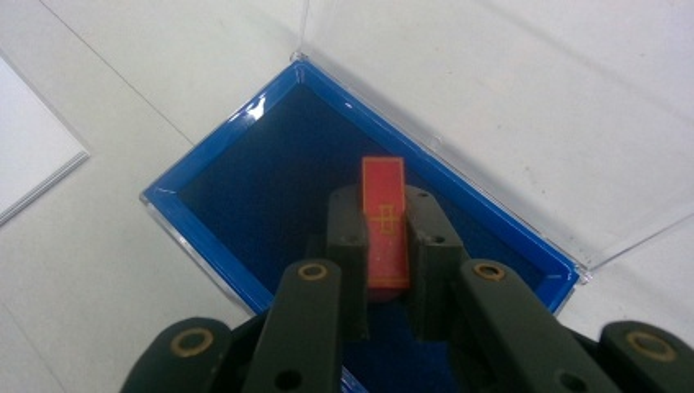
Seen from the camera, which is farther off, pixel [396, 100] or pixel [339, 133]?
Pixel [396, 100]
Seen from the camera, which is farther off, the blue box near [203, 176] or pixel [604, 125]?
Pixel [604, 125]
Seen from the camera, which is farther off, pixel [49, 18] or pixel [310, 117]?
Pixel [49, 18]
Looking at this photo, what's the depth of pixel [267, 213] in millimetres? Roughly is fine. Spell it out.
One hundred twenty-seven millimetres
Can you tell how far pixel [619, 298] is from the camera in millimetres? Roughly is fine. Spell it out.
One hundred thirty millimetres
